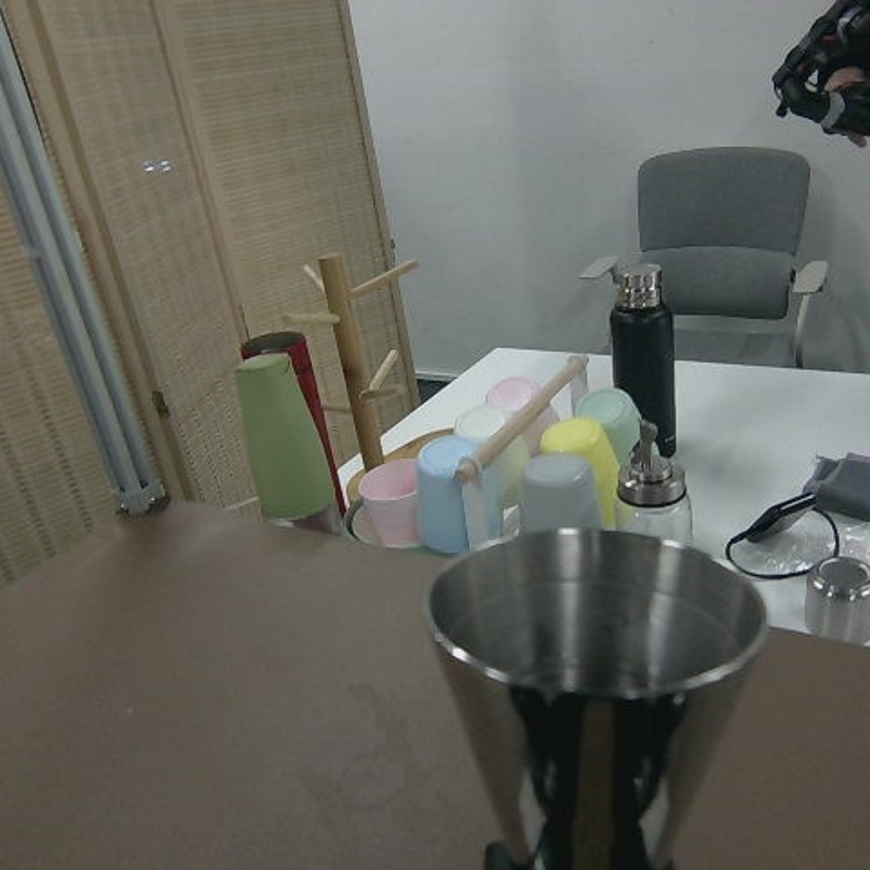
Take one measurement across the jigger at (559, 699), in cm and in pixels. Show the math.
Real size ≈ 7.6 cm
Opposite edges: (455, 699), (734, 699)
Size in pixels = 734 - 455 = 279 px
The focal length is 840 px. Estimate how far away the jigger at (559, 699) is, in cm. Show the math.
Distance from the camera = focal length × real size / size in pixels = 840 × 7.6 / 279 = 22.9 cm
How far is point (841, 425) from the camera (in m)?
1.029
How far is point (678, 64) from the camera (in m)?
2.236
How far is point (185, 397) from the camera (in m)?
1.474
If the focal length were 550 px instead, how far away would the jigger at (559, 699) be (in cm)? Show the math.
Distance from the camera = focal length × real size / size in pixels = 550 × 7.6 / 279 = 15.0 cm
